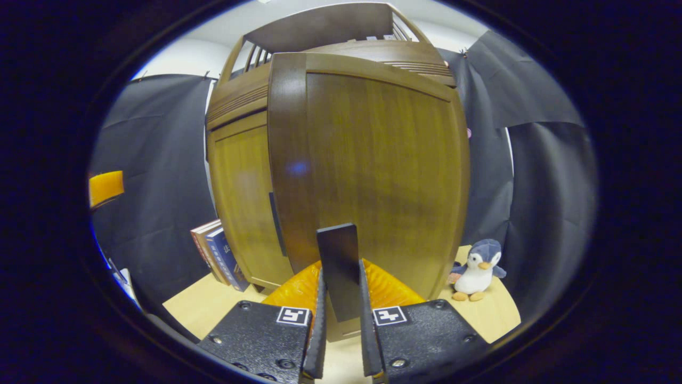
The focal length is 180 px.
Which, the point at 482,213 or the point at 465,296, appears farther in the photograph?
the point at 482,213

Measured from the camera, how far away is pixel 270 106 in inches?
4.63

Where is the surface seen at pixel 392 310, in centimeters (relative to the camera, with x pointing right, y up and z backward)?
(2.5, -6.4, -6.3)

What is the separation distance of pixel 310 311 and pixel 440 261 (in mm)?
296

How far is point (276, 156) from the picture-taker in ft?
0.431

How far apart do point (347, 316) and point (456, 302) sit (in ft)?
1.570

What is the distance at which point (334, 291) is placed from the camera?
0.121 m

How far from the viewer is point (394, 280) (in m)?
0.099

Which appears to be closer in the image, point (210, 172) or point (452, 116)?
point (452, 116)

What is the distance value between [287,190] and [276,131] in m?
0.059

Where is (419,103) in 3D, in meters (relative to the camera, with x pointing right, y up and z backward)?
(0.097, 0.132, -0.169)

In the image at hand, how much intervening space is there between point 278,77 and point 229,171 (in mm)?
285

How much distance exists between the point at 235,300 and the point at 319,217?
0.611m

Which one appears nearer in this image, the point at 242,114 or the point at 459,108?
the point at 459,108

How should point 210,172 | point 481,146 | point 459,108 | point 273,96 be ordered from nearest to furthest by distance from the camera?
1. point 273,96
2. point 459,108
3. point 210,172
4. point 481,146

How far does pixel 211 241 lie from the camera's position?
1.279 feet

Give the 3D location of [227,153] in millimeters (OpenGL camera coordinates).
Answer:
(-253, 105, -304)

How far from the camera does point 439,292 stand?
11.88 inches

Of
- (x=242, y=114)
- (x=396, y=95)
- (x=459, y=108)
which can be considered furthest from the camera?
(x=242, y=114)

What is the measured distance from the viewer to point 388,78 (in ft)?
0.475

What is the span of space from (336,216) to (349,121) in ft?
0.341

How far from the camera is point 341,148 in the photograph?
15.2 cm

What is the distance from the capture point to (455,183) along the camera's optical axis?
0.721 ft
